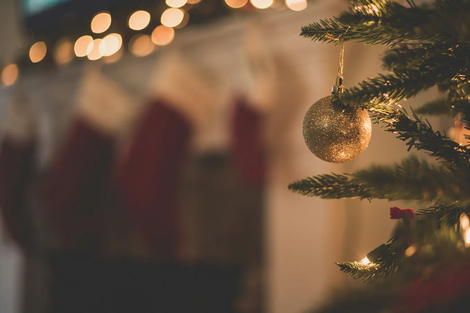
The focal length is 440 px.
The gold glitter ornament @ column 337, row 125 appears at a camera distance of 416 mm.
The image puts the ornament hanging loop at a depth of 438 mm.
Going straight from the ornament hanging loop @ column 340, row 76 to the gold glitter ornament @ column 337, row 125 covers 57 mm.
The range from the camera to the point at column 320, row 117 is 423 mm.
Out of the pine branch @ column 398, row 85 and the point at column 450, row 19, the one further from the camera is the pine branch @ column 398, row 85.
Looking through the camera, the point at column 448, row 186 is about 308 mm away.
